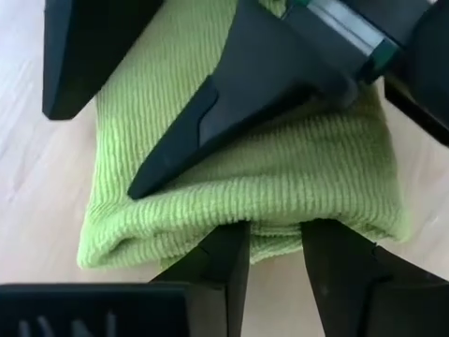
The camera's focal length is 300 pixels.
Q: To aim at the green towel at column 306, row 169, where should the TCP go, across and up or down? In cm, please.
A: right by 0.9 / up by 2.3
